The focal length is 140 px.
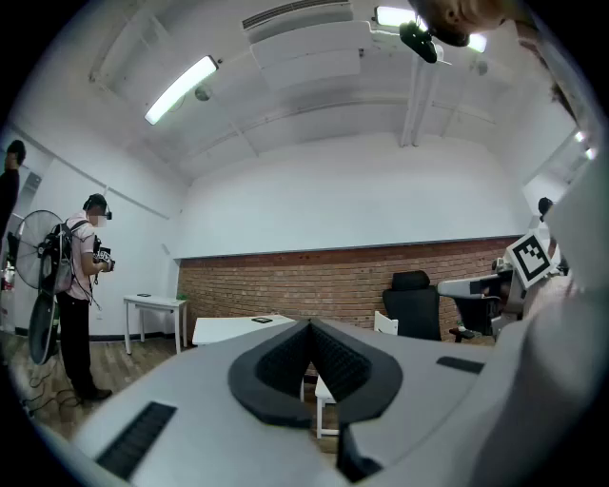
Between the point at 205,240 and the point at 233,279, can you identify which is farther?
the point at 205,240

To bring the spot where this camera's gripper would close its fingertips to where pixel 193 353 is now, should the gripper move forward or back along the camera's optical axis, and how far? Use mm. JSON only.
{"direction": "back", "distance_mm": 58}

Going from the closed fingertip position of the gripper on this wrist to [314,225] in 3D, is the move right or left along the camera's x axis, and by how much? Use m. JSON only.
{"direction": "right", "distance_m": 0.080}

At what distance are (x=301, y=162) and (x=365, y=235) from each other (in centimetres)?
129.2

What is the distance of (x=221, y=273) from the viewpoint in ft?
5.919

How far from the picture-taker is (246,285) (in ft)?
5.404

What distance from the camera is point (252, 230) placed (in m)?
1.660

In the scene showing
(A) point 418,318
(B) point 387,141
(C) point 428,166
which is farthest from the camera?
(B) point 387,141

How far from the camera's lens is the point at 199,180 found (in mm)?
2421

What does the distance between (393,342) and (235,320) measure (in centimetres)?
138.5

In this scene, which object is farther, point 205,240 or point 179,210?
point 179,210

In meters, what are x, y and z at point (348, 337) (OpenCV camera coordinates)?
(0.026, 0.057, 0.078)

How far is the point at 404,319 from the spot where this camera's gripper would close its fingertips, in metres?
1.329

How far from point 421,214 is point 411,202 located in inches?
6.39

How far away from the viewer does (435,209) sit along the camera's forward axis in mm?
1166

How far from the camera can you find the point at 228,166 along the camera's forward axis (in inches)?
87.29

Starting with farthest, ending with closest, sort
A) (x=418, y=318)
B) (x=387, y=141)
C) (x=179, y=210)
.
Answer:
(x=179, y=210) → (x=387, y=141) → (x=418, y=318)

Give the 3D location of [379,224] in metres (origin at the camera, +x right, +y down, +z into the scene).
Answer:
(0.710, -0.196, 1.296)

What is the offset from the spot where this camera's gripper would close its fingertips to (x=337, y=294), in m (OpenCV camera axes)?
(0.303, 0.438, 1.253)

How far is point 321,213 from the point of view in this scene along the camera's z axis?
4.872 feet

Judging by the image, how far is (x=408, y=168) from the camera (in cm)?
135.7

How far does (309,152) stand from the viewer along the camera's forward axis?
1786 mm

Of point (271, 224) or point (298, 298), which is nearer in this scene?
point (298, 298)

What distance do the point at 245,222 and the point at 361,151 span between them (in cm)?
174.3

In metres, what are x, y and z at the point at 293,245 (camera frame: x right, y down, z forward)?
(-0.129, 0.008, 1.473)

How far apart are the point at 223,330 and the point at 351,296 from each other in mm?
1132

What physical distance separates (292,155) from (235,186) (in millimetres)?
982
